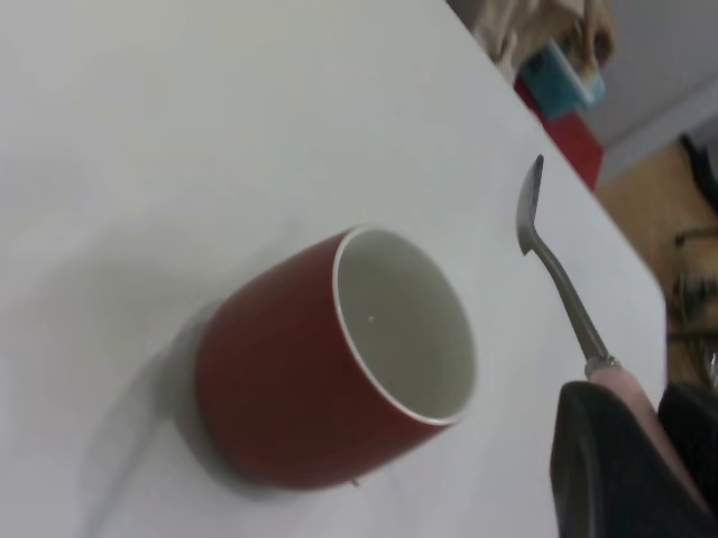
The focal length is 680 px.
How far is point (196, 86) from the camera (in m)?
0.360
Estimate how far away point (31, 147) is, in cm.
27.5
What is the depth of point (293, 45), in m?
0.444
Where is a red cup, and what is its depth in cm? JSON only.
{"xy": [334, 363], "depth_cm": 22.6}
